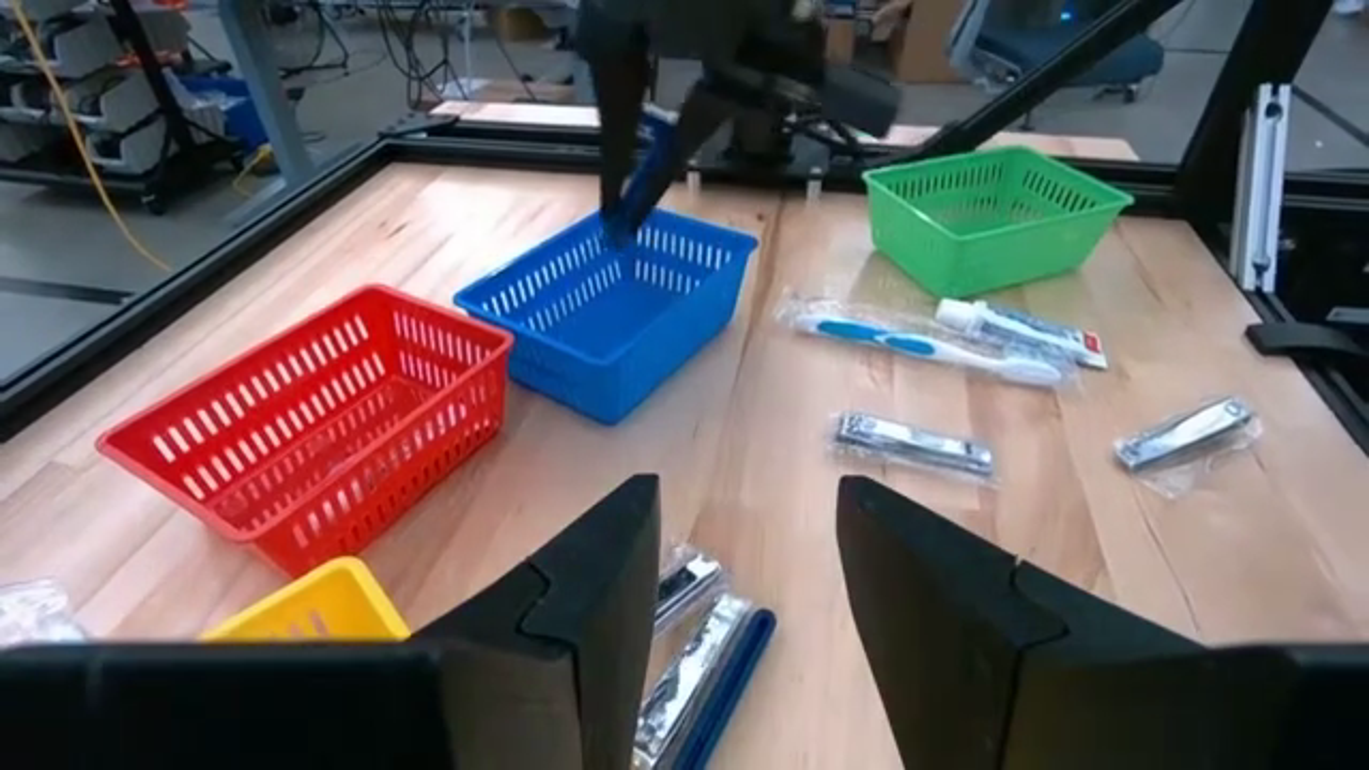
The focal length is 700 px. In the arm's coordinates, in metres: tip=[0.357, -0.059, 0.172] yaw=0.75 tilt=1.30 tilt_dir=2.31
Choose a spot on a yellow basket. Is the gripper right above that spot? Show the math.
Yellow basket: pixel (330, 606)
Spot straight below the gripper: below the image
Error right in the image ≈ -0.134 m
Error up in the image ≈ 0.075 m
Image right, in the arm's axes = (cos(yaw), sin(yaw)) = (cos(0.75), sin(0.75)) = (0.732, 0.682)
Image up, in the arm's axes = (-sin(yaw), cos(yaw)) = (-0.682, 0.732)
Move = error right · image right + error up · image up = -0.134 · (0.732, 0.682) + 0.075 · (-0.682, 0.732) = (-0.149, -0.036) m
Goal = tip + move = (0.357, -0.059) + (-0.149, -0.036) = (0.208, -0.095) m
Length of the move = √((-0.149)² + (-0.036)²) = 0.153 m
Lined up (within 0.02 m)? 0.153 ≥ 0.02, so no
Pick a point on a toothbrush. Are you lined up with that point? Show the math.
Toothbrush: pixel (1023, 371)
Spot straight below the gripper: below the image
Error right in the image ≈ 0.186 m
Error up in the image ≈ 0.254 m
Image right, in the arm's axes = (cos(yaw), sin(yaw)) = (cos(0.75), sin(0.75)) = (0.732, 0.682)
Image up, in the arm's axes = (-sin(yaw), cos(yaw)) = (-0.682, 0.732)
Move = error right · image right + error up · image up = 0.186 · (0.732, 0.682) + 0.254 · (-0.682, 0.732) = (-0.037, 0.313) m
Goal = tip + move = (0.357, -0.059) + (-0.037, 0.313) = (0.320, 0.254) m
Length of the move = √((-0.037)² + 0.313²) = 0.315 m
Lined up (within 0.02 m)? 0.315 ≥ 0.02, so no
